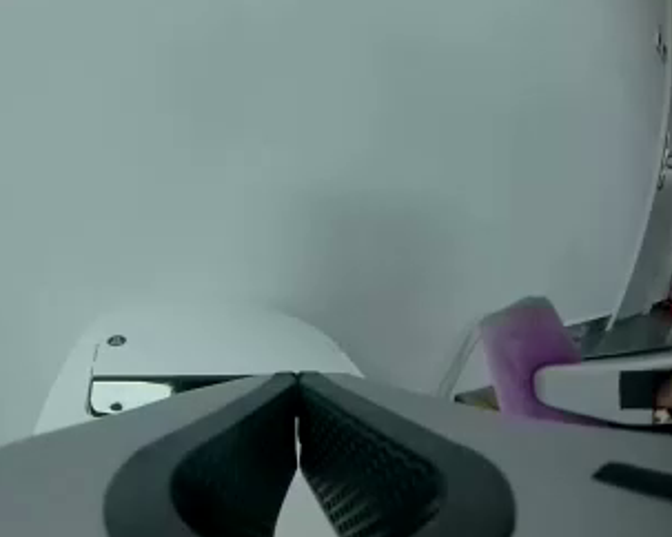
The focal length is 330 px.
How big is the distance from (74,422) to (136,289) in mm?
248

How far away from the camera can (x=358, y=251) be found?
2.010ft

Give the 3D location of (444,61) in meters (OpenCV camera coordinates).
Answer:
(0.212, -0.379, 0.543)

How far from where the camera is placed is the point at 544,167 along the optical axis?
793 mm

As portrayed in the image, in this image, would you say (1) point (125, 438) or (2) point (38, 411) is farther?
(2) point (38, 411)

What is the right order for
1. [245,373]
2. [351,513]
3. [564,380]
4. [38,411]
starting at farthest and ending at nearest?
1. [38,411]
2. [245,373]
3. [564,380]
4. [351,513]

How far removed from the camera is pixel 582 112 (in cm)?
80.7

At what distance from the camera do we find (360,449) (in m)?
0.085

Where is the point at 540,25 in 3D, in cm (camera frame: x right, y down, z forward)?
(51.1, -55.8, 62.2)

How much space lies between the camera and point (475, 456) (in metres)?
0.068

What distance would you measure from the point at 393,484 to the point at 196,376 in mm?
307

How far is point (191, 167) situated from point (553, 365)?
1.504 ft

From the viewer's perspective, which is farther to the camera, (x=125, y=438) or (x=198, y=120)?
(x=198, y=120)

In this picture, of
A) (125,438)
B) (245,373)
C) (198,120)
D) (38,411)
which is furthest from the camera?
(38,411)

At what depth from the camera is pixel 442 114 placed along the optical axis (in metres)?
0.585

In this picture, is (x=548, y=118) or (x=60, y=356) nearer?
(x=60, y=356)

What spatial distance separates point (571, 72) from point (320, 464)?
1072 millimetres

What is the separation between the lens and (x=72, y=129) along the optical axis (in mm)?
334

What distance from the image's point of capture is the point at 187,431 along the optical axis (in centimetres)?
7.3

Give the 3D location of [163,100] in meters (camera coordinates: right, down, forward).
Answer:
(-0.231, -0.221, 0.376)

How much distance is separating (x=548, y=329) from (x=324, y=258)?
0.414m

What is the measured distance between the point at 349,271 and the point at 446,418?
1.766ft

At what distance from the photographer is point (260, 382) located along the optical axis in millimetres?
104
